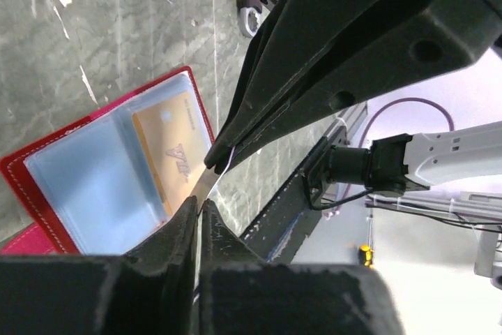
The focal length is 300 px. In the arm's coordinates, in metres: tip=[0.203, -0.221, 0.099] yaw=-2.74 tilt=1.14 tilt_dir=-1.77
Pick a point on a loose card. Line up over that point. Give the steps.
Loose card: pixel (206, 183)
Where the gripper would land: (112, 191)
Gap right in the picture ≈ 0.012 m
Gap up in the picture ≈ 0.009 m
Picture right, in the arm's axes = (cos(yaw), sin(yaw)) = (cos(-2.74), sin(-2.74)) = (-0.920, -0.391)
Picture up, in the arm's axes = (-sin(yaw), cos(yaw)) = (0.391, -0.920)
Move = gap right · picture right + gap up · picture up = 0.012 · (-0.920, -0.391) + 0.009 · (0.391, -0.920) = (-0.008, -0.013) m
Goal = tip + move = (0.203, -0.221) + (-0.008, -0.013) = (0.195, -0.234) m
Distance to move = √((-0.008)² + (-0.013)²) = 0.015 m
Lined up to begin with (within 0.02 m)? 0.015 < 0.02, so yes
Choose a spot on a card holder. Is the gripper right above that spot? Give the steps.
Card holder: pixel (93, 189)
Where the gripper would land: (112, 191)
Gap right in the picture ≈ -0.013 m
Gap up in the picture ≈ 0.002 m
Picture right, in the arm's axes = (cos(yaw), sin(yaw)) = (cos(-2.74), sin(-2.74)) = (-0.920, -0.391)
Picture up, in the arm's axes = (-sin(yaw), cos(yaw)) = (0.391, -0.920)
Move = gap right · picture right + gap up · picture up = -0.013 · (-0.920, -0.391) + 0.002 · (0.391, -0.920) = (0.013, 0.003) m
Goal = tip + move = (0.203, -0.221) + (0.013, 0.003) = (0.216, -0.218) m
Distance to move = √(0.013² + 0.003²) = 0.013 m
Lined up (within 0.02 m)? 0.013 < 0.02, so yes
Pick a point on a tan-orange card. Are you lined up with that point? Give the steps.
Tan-orange card: pixel (171, 143)
Where the gripper would land: (112, 191)
Gap right in the picture ≈ 0.045 m
Gap up in the picture ≈ 0.033 m
Picture right, in the arm's axes = (cos(yaw), sin(yaw)) = (cos(-2.74), sin(-2.74)) = (-0.920, -0.391)
Picture up, in the arm's axes = (-sin(yaw), cos(yaw)) = (0.391, -0.920)
Move = gap right · picture right + gap up · picture up = 0.045 · (-0.920, -0.391) + 0.033 · (0.391, -0.920) = (-0.028, -0.048) m
Goal = tip + move = (0.203, -0.221) + (-0.028, -0.048) = (0.175, -0.269) m
Distance to move = √((-0.028)² + (-0.048)²) = 0.056 m
Lined up (within 0.02 m)? 0.056 ≥ 0.02, so no
